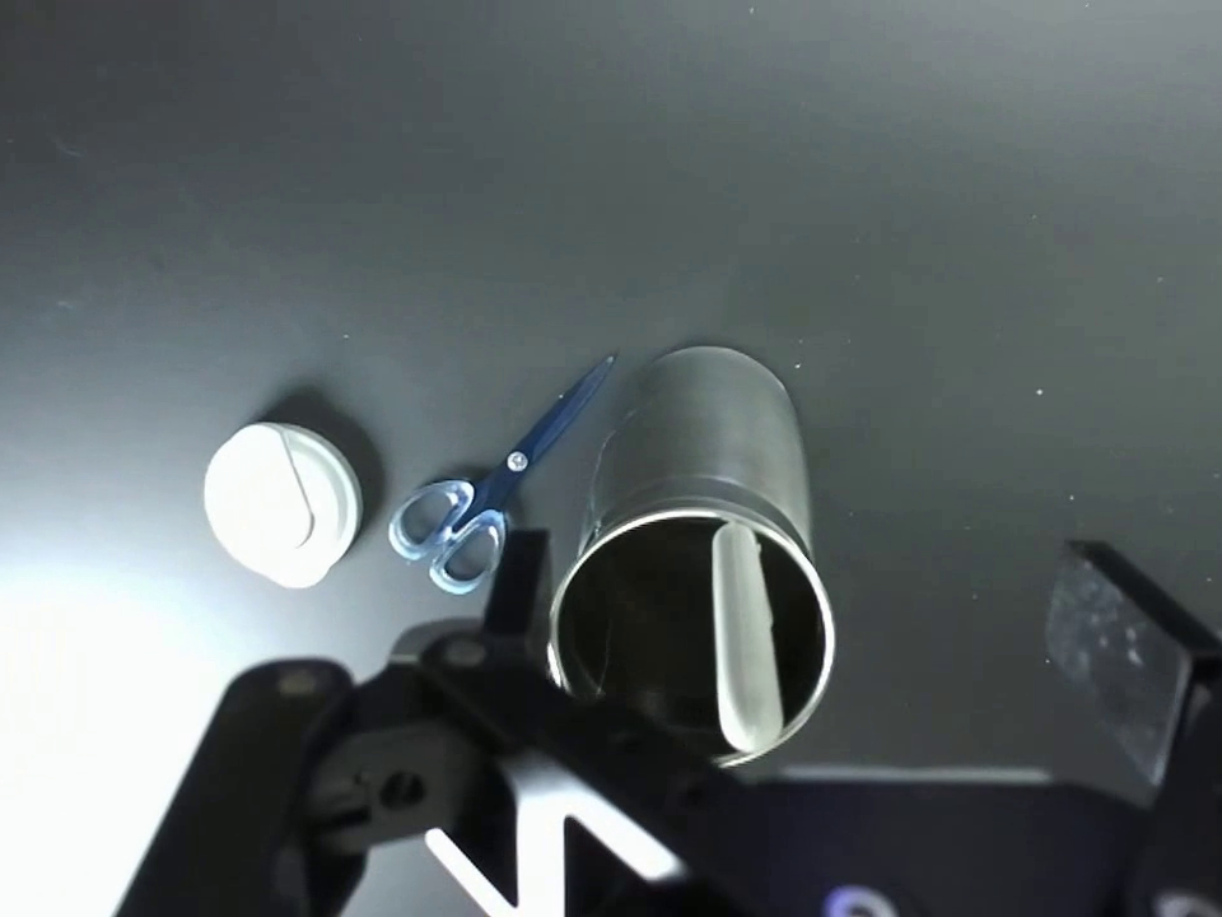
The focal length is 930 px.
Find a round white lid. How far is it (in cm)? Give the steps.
Position in the image: (278, 488)
Endpoints: (222, 447), (341, 554)
Size in the image = sqrt((341 - 222)^2 + (554 - 447)^2) = 160 px
Real size ≈ 8.6 cm
Depth = focal length * real size / size in the image = 930 * 8.6 / 160 = 50.0 cm
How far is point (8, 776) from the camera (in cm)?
61.0
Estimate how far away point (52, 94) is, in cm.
47.8
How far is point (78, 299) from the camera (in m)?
0.51
